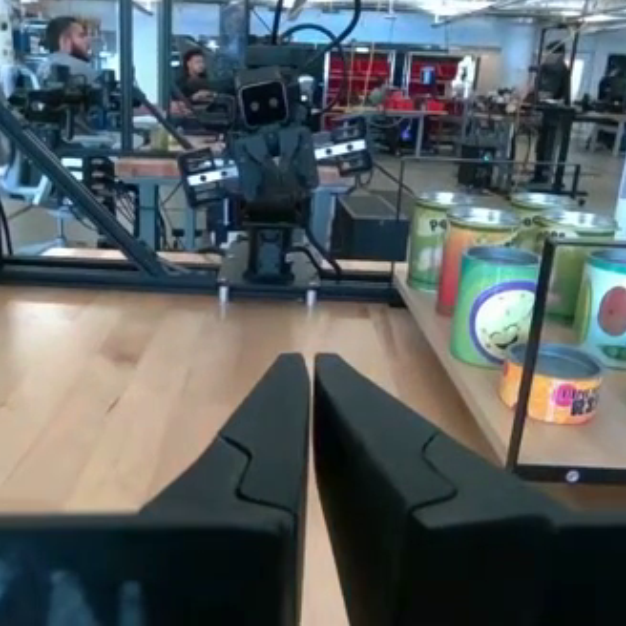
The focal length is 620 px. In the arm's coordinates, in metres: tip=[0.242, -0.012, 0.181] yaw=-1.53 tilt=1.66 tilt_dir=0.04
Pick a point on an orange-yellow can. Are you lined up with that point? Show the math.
Orange-yellow can: pixel (567, 380)
Where the gripper would land if lowered straight down: below the image
Offset right in the image: about 0.196 m
Offset up in the image: about 0.265 m
Image right, in the arm's axes = (cos(yaw), sin(yaw)) = (cos(-1.53), sin(-1.53)) = (0.041, -0.999)
Image up, in the arm's axes = (-sin(yaw), cos(yaw)) = (0.999, 0.041)
Move = offset right * image right + offset up * image up = 0.196 * (0.041, -0.999) + 0.265 * (0.999, 0.041) = (0.273, -0.185) m
New position = tip + move = (0.242, -0.012) + (0.273, -0.185) = (0.515, -0.197) m
Distance to move = sqrt(0.273^2 + (-0.185)^2) = 0.330 m
Lined up (within 0.02 m)? 0.330 >= 0.02, so no
